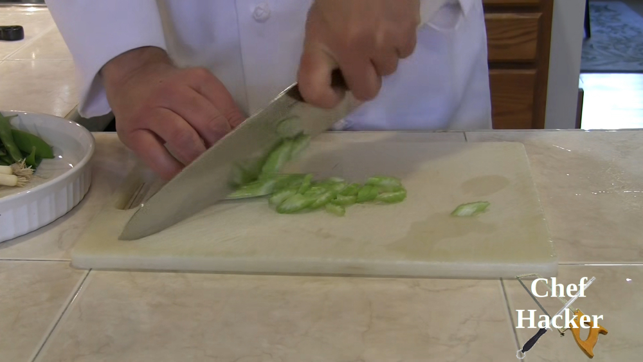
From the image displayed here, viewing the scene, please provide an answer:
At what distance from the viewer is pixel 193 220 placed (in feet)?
2.30

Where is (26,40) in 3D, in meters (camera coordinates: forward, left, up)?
(1.51, 0.75, 0.36)

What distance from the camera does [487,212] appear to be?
0.68 meters

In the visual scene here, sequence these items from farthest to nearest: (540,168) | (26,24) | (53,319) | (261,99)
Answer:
(26,24), (261,99), (540,168), (53,319)

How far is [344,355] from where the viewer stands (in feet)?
1.69

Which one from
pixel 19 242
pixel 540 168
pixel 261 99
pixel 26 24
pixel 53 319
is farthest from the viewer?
pixel 26 24

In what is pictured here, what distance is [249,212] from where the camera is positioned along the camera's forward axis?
0.71 meters

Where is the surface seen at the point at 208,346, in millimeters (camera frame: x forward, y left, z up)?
(529, 102, -148)

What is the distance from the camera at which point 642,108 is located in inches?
111

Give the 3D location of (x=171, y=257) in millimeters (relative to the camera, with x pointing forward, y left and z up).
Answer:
(626, 160, -81)

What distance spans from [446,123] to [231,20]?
0.39 meters

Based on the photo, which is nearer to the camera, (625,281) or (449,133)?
(625,281)

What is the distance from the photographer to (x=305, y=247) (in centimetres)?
63

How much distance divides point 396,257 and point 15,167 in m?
0.50

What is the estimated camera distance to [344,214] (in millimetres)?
693

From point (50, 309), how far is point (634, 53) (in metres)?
3.77

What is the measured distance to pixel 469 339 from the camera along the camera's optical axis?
52cm

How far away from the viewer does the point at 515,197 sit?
706 millimetres

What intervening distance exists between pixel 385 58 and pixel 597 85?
2.80 metres

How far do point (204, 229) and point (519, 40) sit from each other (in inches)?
56.8

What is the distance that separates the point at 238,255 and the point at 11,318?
223mm

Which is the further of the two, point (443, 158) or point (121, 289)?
point (443, 158)

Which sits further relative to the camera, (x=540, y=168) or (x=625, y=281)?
(x=540, y=168)
